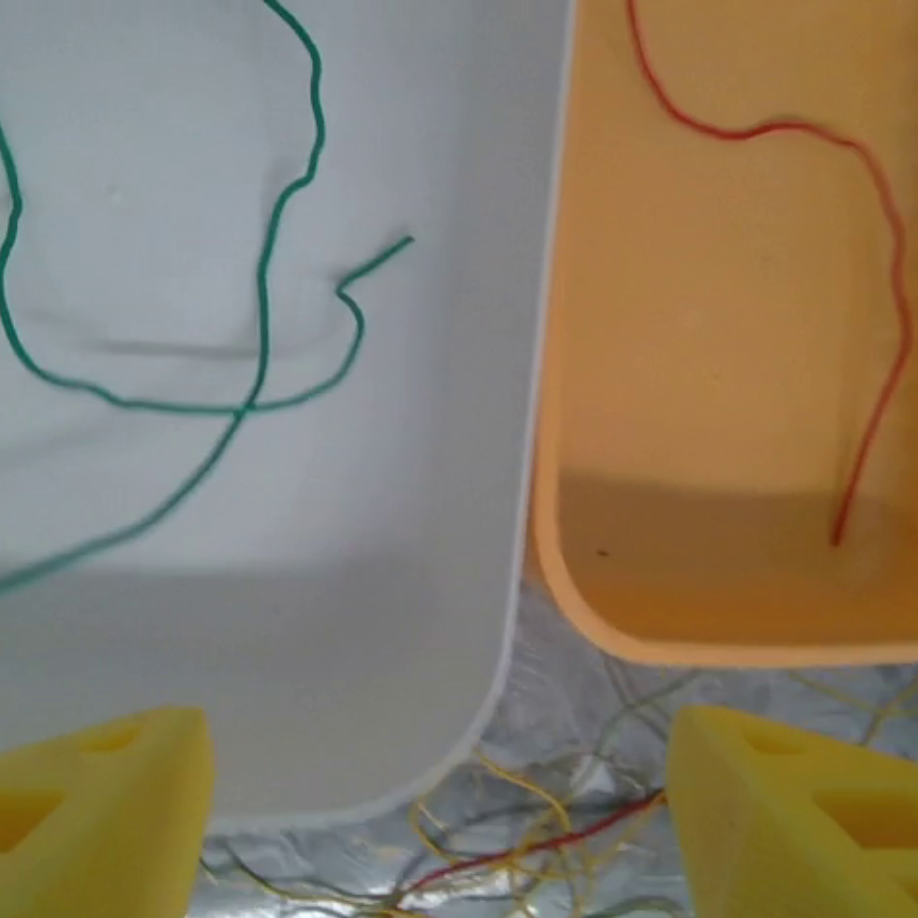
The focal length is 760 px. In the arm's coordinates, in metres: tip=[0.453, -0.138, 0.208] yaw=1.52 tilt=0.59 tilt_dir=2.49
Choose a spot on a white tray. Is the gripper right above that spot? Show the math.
White tray: pixel (323, 602)
Going straight down, the gripper lands at: (250, 579)
Gap right in the picture ≈ 0.027 m
Gap up in the picture ≈ -0.010 m
Picture right, in the arm's axes = (cos(yaw), sin(yaw)) = (cos(1.52), sin(1.52)) = (0.051, 0.999)
Picture up, in the arm's axes = (-sin(yaw), cos(yaw)) = (-0.999, 0.051)
Move = gap right · picture right + gap up · picture up = 0.027 · (0.051, 0.999) + (-0.010) · (-0.999, 0.051) = (0.011, 0.026) m
Target = tip + move = (0.453, -0.138) + (0.011, 0.026) = (0.464, -0.112) m
Length of the move = √(0.011² + 0.026²) = 0.028 m
Lined up (within 0.02 m)? 0.028 ≥ 0.02, so no
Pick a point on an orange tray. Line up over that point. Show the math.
Orange tray: pixel (724, 328)
Going straight down, the gripper lands at: (250, 579)
Gap right in the picture ≈ 0.208 m
Gap up in the picture ≈ 0.104 m
Picture right, in the arm's axes = (cos(yaw), sin(yaw)) = (cos(1.52), sin(1.52)) = (0.051, 0.999)
Picture up, in the arm's axes = (-sin(yaw), cos(yaw)) = (-0.999, 0.051)
Move = gap right · picture right + gap up · picture up = 0.208 · (0.051, 0.999) + 0.104 · (-0.999, 0.051) = (-0.093, 0.213) m
Target = tip + move = (0.453, -0.138) + (-0.093, 0.213) = (0.360, 0.075) m
Length of the move = √((-0.093)² + 0.213²) = 0.232 m
Lined up to begin with (within 0.02 m)? 0.232 ≥ 0.02, so no
